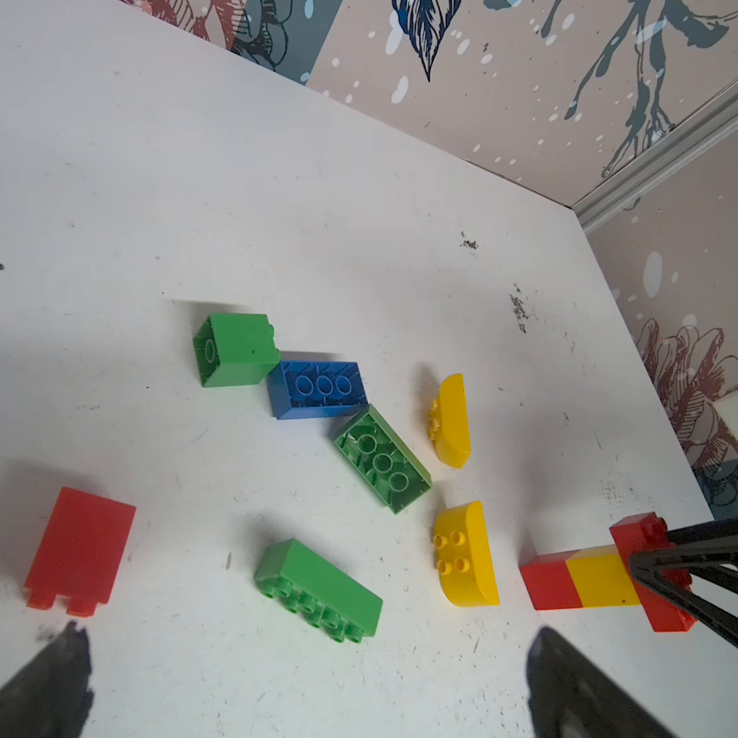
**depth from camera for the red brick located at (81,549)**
Approx. 184mm.

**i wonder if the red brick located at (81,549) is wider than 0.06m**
No.

